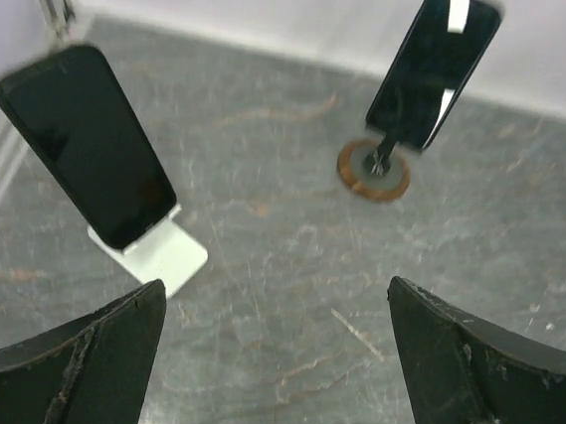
Query: Verify: width of the black phone at (x=64, y=101) > 20 cm? (yes/no)
Result: no
Query: Pick the farther one: the black phone at (x=64, y=101) or the small white stand.
Result: the small white stand
Query: How long is it, the black phone at (x=64, y=101)?
Result: 14.5 cm
